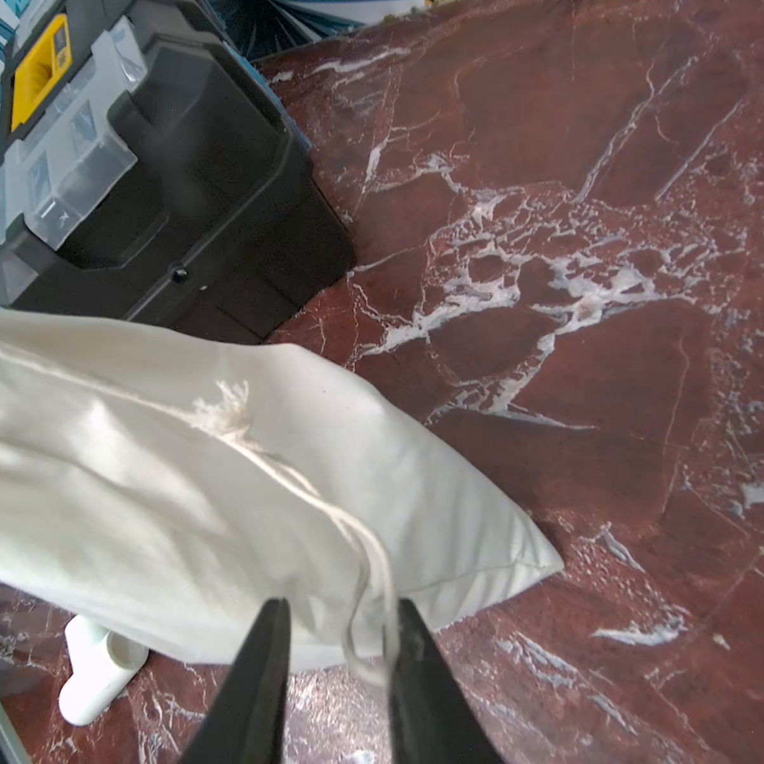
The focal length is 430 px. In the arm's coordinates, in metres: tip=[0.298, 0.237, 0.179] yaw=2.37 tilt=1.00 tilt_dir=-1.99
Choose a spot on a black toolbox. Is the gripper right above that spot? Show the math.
Black toolbox: at (161, 213)
Where the gripper would land: (451, 610)
Gap right in the picture ≈ -0.128 m
Gap up in the picture ≈ 0.191 m
Picture right, in the arm's axes = (cos(yaw), sin(yaw)) = (cos(2.37), sin(2.37)) = (-0.717, 0.697)
Picture up, in the arm's axes = (-sin(yaw), cos(yaw)) = (-0.697, -0.717)
Move = gap right * picture right + gap up * picture up = -0.128 * (-0.717, 0.697) + 0.191 * (-0.697, -0.717) = (-0.041, -0.226) m
Target = tip + move = (0.298, 0.237) + (-0.041, -0.226) = (0.257, 0.011) m
Distance to move = sqrt((-0.041)^2 + (-0.226)^2) = 0.230 m
Lined up (within 0.02 m)? 0.230 >= 0.02, so no
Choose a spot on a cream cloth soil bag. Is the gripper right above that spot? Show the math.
Cream cloth soil bag: at (25, 447)
Where the gripper would land: (451, 610)
Gap right in the picture ≈ -0.068 m
Gap up in the picture ≈ 0.036 m
Picture right, in the arm's axes = (cos(yaw), sin(yaw)) = (cos(2.37), sin(2.37)) = (-0.717, 0.697)
Picture up, in the arm's axes = (-sin(yaw), cos(yaw)) = (-0.697, -0.717)
Move = gap right * picture right + gap up * picture up = -0.068 * (-0.717, 0.697) + 0.036 * (-0.697, -0.717) = (0.024, -0.073) m
Target = tip + move = (0.298, 0.237) + (0.024, -0.073) = (0.322, 0.164) m
Distance to move = sqrt(0.024^2 + (-0.073)^2) = 0.077 m
Lined up (within 0.02 m)? 0.077 >= 0.02, so no
